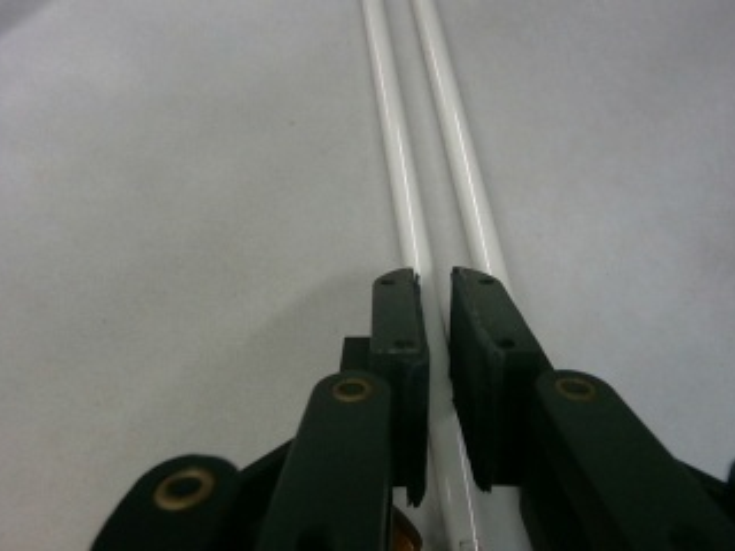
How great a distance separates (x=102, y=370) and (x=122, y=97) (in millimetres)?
66

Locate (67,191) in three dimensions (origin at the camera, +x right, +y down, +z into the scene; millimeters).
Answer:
(-69, -19, 118)

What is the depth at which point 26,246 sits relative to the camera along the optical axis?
114 mm

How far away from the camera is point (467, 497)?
8.7cm

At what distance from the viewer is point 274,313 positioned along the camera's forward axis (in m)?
0.112

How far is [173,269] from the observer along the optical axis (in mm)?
114

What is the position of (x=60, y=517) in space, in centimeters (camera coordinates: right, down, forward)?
(-6.1, 4.8, 10.1)

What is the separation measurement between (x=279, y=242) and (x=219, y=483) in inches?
2.61

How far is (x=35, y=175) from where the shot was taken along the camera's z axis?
0.388ft

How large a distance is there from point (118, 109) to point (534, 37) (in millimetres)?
109

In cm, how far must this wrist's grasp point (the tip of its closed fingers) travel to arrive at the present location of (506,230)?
2.5

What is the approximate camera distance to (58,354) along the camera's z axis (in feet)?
0.357

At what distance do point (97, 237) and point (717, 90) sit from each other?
16.3cm

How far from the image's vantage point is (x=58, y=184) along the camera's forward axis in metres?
0.118

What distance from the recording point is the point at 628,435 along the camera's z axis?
0.192ft

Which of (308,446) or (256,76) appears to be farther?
(256,76)

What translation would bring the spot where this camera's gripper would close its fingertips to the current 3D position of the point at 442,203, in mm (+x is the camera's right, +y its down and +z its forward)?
(0, -22, -12)

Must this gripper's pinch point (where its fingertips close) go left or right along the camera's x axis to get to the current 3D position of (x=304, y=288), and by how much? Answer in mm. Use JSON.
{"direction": "left", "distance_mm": 30}

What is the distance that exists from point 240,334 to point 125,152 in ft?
0.171

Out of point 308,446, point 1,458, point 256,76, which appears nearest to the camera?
point 308,446

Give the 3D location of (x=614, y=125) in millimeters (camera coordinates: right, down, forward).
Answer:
(65, -39, 127)

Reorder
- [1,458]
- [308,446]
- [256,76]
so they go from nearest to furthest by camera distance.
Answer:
[308,446] → [1,458] → [256,76]

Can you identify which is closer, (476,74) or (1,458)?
(1,458)

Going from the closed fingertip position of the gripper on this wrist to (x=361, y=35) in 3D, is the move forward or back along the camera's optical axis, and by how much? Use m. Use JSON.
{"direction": "forward", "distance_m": 0.018}

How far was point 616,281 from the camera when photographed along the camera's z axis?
0.116 m

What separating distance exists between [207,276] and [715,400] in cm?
12.0
